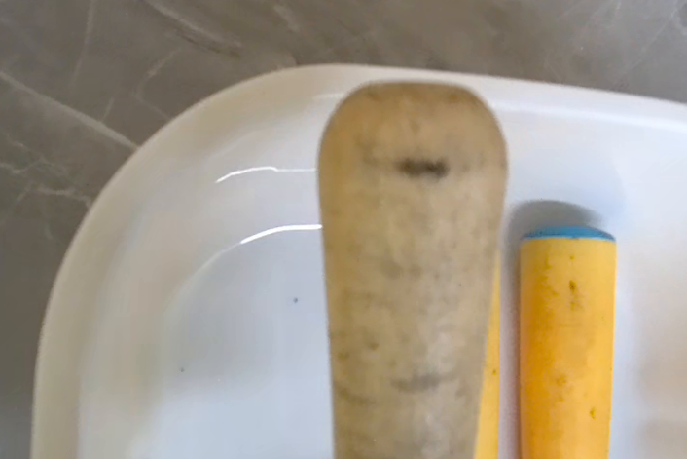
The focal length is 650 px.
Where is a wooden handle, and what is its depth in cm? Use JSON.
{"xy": [564, 255], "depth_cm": 16.8}
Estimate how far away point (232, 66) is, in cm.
17.2
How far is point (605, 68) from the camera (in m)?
0.21
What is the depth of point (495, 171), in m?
0.07
